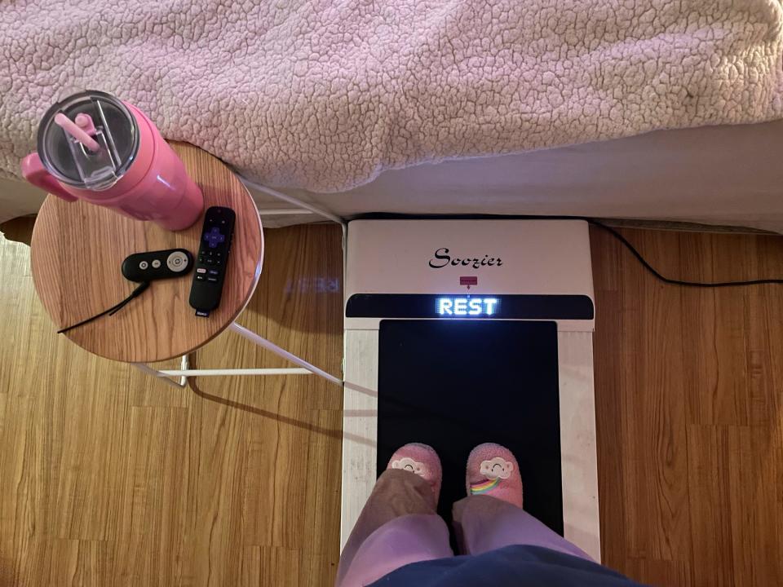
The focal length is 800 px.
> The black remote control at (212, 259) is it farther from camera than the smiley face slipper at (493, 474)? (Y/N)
N
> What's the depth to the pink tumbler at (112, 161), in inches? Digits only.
34.0
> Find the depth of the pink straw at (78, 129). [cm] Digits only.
82.7
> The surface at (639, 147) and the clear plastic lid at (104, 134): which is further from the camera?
surface at (639, 147)
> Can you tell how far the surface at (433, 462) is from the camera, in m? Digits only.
1.243
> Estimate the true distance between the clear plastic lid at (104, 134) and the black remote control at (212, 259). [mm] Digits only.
181
